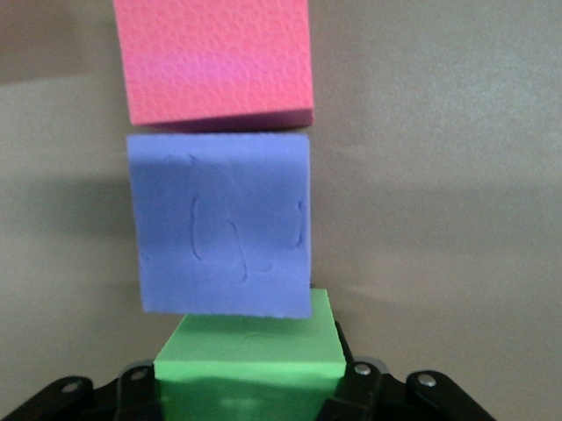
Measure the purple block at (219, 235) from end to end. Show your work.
Physical size ≈ 5.7 cm
Edges: (218, 134), (220, 313)
Size in the image = sqrt((220 - 218)^2 + (313 - 134)^2) = 179 px
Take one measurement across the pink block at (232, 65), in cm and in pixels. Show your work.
Physical size ≈ 5.8 cm
Edges: (124, 65), (310, 65)
Size in the image = 310 - 124 = 186 px
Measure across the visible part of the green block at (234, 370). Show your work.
Physical size ≈ 5.9 cm
Edges: (160, 386), (341, 349)
Size in the image = sqrt((341 - 160)^2 + (386 - 349)^2) = 185 px
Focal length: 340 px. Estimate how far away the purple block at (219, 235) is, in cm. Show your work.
Distance = focal length * physical size / size in the image = 340 * 5.7 / 179 = 10.8 cm
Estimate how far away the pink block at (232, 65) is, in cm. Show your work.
Distance = focal length * physical size / size in the image = 340 * 5.8 / 186 = 10.6 cm
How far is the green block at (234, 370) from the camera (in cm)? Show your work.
Distance = focal length * physical size / size in the image = 340 * 5.9 / 185 = 10.8 cm
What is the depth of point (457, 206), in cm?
16.1
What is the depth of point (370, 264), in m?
0.170
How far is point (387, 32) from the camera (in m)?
0.149
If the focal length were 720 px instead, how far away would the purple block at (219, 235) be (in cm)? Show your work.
Distance = focal length * physical size / size in the image = 720 * 5.7 / 179 = 22.9 cm
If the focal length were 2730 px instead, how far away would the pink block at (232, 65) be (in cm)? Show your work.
Distance = focal length * physical size / size in the image = 2730 * 5.8 / 186 = 85.1 cm
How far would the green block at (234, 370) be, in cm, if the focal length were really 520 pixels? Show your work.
Distance = focal length * physical size / size in the image = 520 * 5.9 / 185 = 16.6 cm
